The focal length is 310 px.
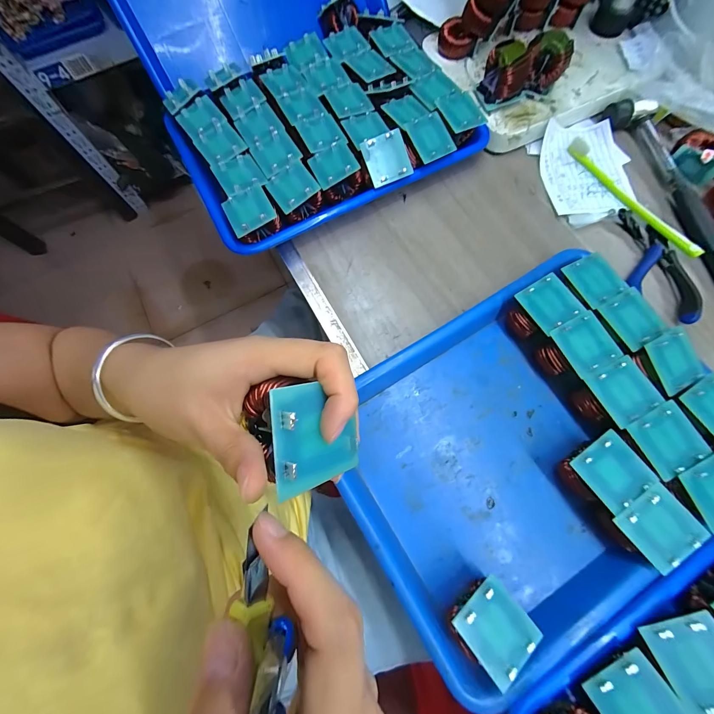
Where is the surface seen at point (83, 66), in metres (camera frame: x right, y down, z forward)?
(-0.775, -0.825, 0.879)

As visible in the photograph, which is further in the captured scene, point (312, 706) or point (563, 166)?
point (563, 166)

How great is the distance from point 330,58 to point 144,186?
119.9 cm

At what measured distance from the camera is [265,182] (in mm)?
327

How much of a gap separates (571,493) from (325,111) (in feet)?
1.522

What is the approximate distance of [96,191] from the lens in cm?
117.8

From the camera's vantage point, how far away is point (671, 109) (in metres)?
0.375

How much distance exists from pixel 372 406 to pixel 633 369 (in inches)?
8.73

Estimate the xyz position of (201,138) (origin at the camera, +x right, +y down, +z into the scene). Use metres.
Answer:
(-0.172, -0.241, 0.342)

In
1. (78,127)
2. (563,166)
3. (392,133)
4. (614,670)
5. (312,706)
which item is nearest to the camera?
(312,706)

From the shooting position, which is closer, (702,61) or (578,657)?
(578,657)

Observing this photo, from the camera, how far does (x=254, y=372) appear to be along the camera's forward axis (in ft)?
0.453

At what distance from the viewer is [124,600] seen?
16.1 cm

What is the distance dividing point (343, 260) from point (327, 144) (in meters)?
0.124

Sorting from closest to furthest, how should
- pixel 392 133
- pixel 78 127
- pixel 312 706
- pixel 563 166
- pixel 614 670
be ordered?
pixel 312 706 < pixel 614 670 < pixel 392 133 < pixel 563 166 < pixel 78 127

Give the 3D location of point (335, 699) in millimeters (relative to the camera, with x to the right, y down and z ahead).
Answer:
(-6, 93, 84)

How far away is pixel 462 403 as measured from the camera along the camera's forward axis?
299mm

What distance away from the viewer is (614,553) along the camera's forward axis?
0.817 feet

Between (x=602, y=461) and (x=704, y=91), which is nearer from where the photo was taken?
(x=602, y=461)

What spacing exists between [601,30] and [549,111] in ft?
0.561

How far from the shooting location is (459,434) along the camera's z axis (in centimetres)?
28.8

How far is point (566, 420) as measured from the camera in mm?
292

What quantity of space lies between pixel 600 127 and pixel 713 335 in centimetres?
28.5
